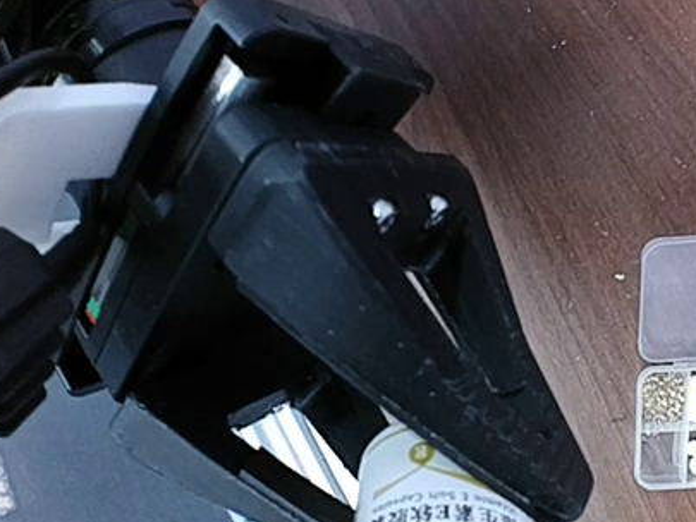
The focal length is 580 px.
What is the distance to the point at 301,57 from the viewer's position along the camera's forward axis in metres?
0.094

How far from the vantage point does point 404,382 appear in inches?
3.44

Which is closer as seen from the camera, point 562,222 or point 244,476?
point 244,476

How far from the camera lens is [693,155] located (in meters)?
0.264

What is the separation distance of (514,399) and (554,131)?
0.738 feet

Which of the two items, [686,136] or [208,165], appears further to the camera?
[686,136]

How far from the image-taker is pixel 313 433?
1.117ft

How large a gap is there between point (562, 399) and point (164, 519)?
289mm

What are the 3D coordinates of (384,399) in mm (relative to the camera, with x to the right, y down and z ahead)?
(5, 22, 89)

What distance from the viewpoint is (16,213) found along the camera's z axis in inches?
3.43

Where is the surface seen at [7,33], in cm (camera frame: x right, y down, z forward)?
(-8.4, -5.4, 11.9)

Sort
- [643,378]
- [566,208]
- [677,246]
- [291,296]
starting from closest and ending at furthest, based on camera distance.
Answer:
[291,296] < [677,246] < [643,378] < [566,208]

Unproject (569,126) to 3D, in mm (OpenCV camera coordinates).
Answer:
(117, -73, 290)

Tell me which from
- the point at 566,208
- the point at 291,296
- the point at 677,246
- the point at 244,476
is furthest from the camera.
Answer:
the point at 566,208

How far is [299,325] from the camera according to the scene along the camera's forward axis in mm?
89

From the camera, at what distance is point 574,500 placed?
9.1cm

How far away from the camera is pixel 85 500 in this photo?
0.415 meters

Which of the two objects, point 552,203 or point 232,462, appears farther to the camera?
point 552,203

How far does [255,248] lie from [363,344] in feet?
0.071

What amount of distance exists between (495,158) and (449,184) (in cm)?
19.7

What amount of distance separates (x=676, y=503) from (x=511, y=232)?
17.7cm

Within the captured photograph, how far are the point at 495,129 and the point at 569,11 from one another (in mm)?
83

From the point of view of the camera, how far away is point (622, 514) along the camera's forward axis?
272mm
